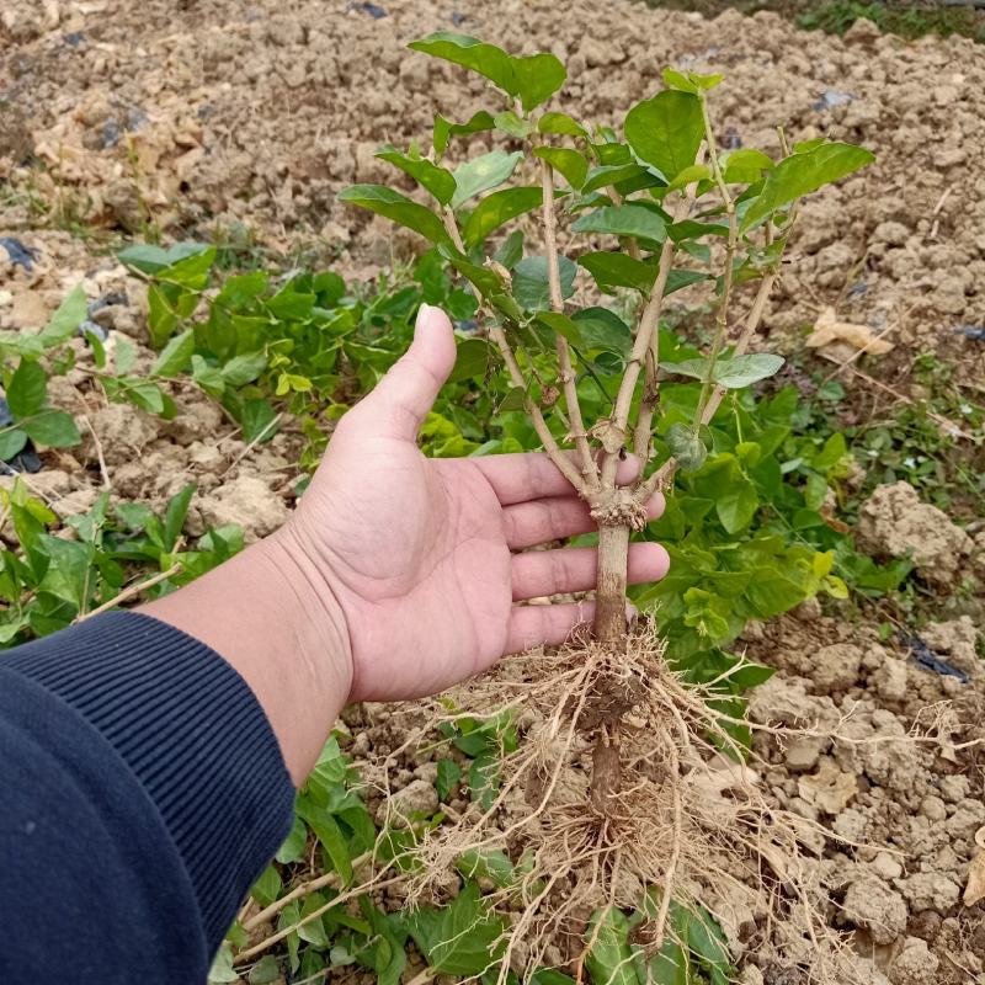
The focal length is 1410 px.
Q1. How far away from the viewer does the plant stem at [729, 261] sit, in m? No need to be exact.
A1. 0.61

